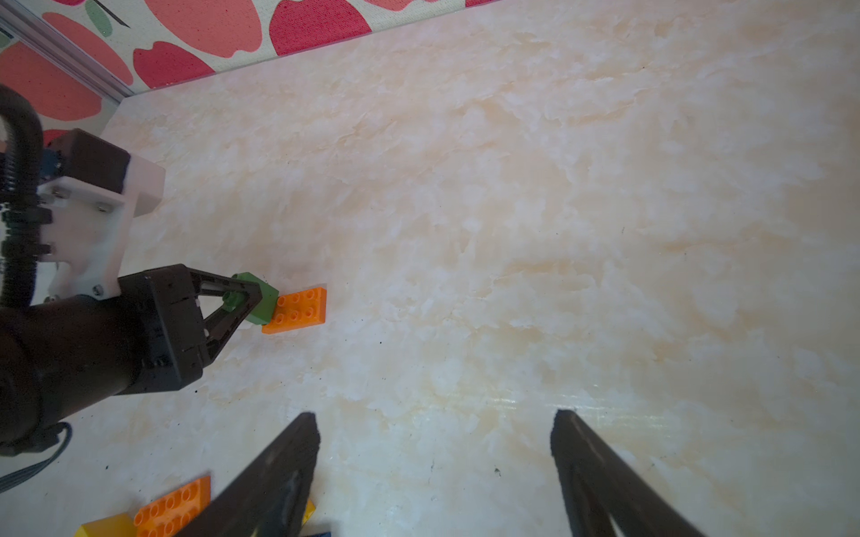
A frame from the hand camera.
**How far do the fingertips need to slide left or right to match up with the orange brick @ (x=300, y=308)?
1) left by 0.128 m
2) right by 0.128 m**
1

**Please report the distance between the fingertips and the green lego brick @ (x=261, y=314).
1) 0.449 m
2) 0.874 m
3) 0.231 m**
3

**How far does the TCP still need to travel forward to reach the level of the orange brick @ (x=300, y=308)?
1) 0.175 m
2) 0.296 m**
1

